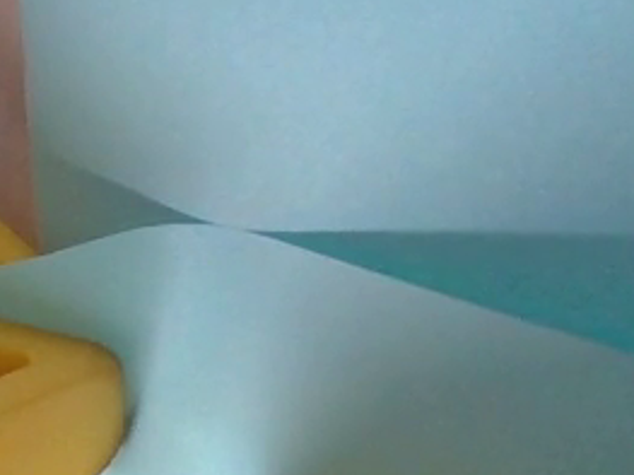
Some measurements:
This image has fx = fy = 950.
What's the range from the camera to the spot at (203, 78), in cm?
9 centimetres.

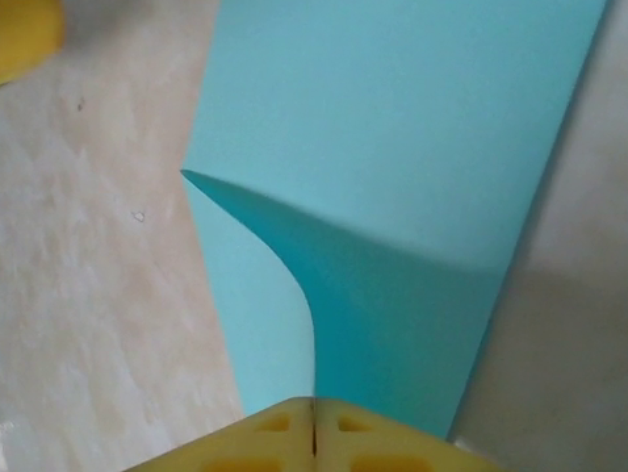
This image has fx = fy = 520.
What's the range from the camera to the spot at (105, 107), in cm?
18 centimetres.

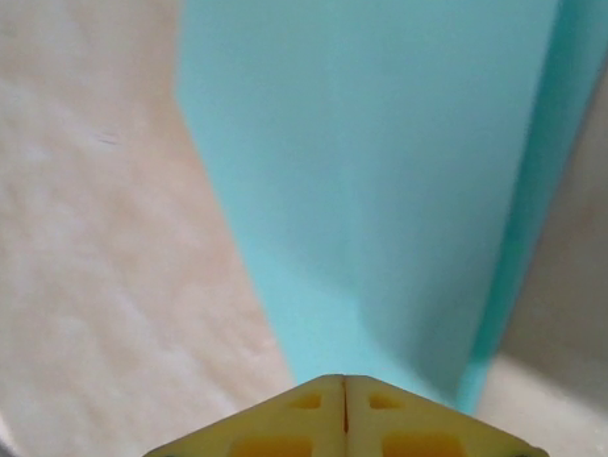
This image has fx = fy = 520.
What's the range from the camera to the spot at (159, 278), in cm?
16 centimetres.

